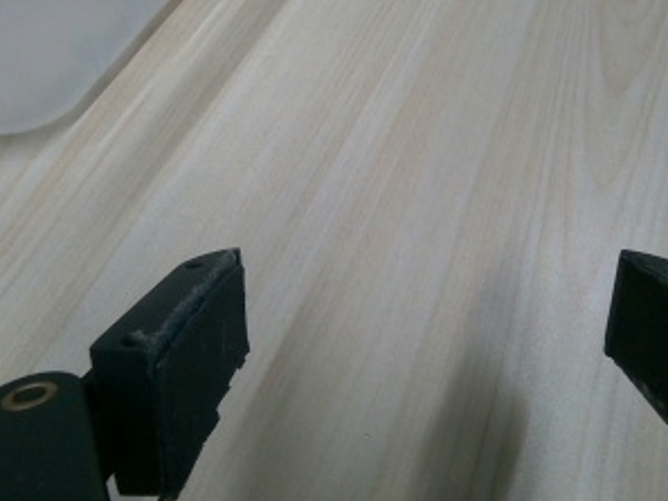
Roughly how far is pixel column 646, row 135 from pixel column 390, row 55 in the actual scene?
9.3 cm
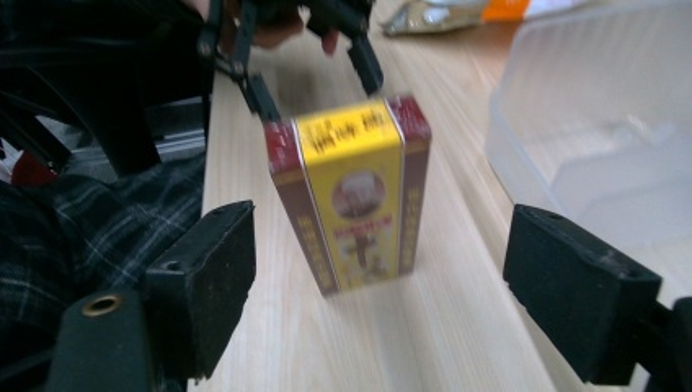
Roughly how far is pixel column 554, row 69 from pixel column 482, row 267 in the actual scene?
14.3 cm
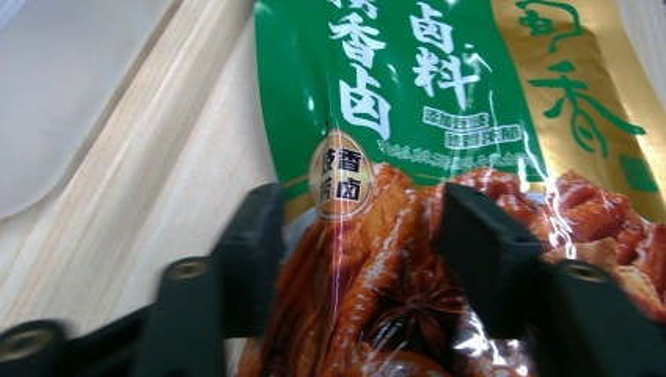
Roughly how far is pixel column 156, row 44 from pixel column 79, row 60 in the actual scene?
2.8 cm
